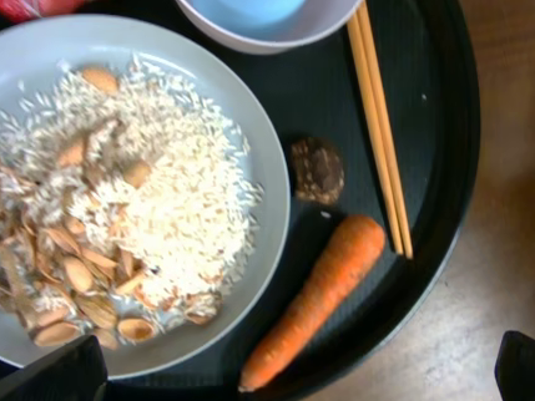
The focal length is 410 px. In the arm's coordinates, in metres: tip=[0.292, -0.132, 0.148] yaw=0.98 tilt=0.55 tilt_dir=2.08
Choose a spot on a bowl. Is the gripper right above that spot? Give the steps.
Bowl: at (16, 61)
Going straight down, the gripper lands at: (232, 274)
Gap right in the image ≈ -0.112 m
Gap up in the image ≈ 0.111 m
Image right, in the arm's axes = (cos(yaw), sin(yaw)) = (cos(0.98), sin(0.98)) = (0.557, 0.830)
Image up, in the arm's axes = (-sin(yaw), cos(yaw)) = (-0.830, 0.557)
Move = gap right * image right + gap up * image up = -0.112 * (0.557, 0.830) + 0.111 * (-0.830, 0.557) = (-0.155, -0.031) m
Target = tip + move = (0.292, -0.132) + (-0.155, -0.031) = (0.137, -0.163) m
Length of the move = sqrt((-0.155)^2 + (-0.031)^2) = 0.158 m
Lined up (within 0.02 m)? 0.158 >= 0.02, so no
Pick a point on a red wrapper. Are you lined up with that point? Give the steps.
Red wrapper: at (19, 8)
Going straight down, the gripper lands at: (232, 274)
Gap right in the image ≈ -0.109 m
Gap up in the image ≈ 0.136 m
Image right, in the arm's axes = (cos(yaw), sin(yaw)) = (cos(0.98), sin(0.98)) = (0.557, 0.830)
Image up, in the arm's axes = (-sin(yaw), cos(yaw)) = (-0.830, 0.557)
Move = gap right * image right + gap up * image up = -0.109 * (0.557, 0.830) + 0.136 * (-0.830, 0.557) = (-0.174, -0.015) m
Target = tip + move = (0.292, -0.132) + (-0.174, -0.015) = (0.118, -0.147) m
Length of the move = sqrt((-0.174)^2 + (-0.015)^2) = 0.175 m
Lined up (within 0.02 m)? 0.175 >= 0.02, so no
